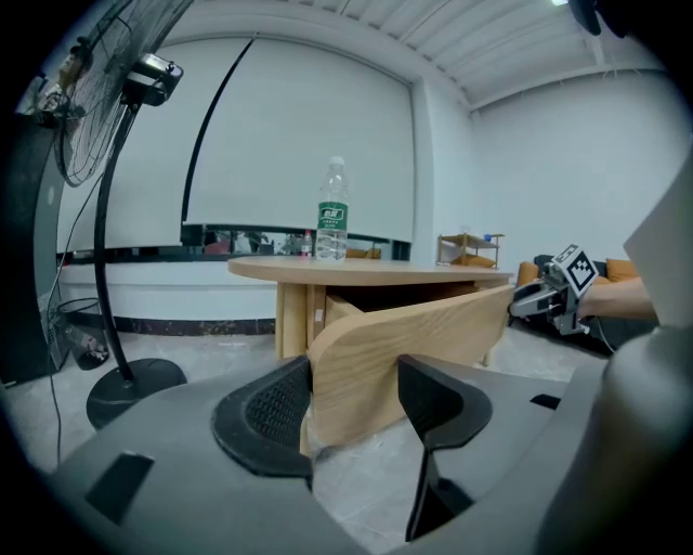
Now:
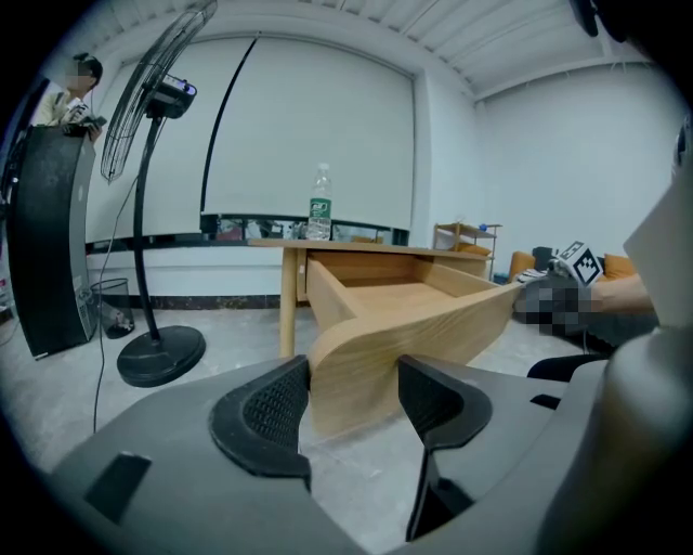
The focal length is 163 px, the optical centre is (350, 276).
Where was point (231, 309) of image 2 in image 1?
[216, 336]
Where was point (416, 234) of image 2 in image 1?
[419, 247]
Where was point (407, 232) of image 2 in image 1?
[409, 244]
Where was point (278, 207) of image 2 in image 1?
[271, 217]
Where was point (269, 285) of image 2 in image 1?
[261, 308]
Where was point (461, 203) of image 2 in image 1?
[463, 213]
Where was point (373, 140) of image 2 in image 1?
[373, 147]
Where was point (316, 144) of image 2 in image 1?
[314, 150]
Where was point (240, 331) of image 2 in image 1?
[229, 365]
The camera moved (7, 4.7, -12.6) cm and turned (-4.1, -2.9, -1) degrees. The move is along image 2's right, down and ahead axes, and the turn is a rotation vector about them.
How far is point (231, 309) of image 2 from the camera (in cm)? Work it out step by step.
Match in image 1: (216, 336)
Lens distortion: too large to triangulate
Depth ≈ 92.2 cm
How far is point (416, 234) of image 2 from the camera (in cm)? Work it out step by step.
Match in image 1: (419, 247)
Lens distortion: small
Corrected for the turn = (419, 247) rotated by (4.1, 2.9, 1) degrees = (431, 235)
Shift in x = 431 - 416 = 15 px
Pixels from centre = 431 - 350 = 81 px
Depth = (focal length × move right - pixels from centre × move ahead) / shift = (163 × 7 - 81 × (-12.6)) / 15 = (1141 - (-1020.6)) / 15 = 2161.6 / 15 = 144.1 cm
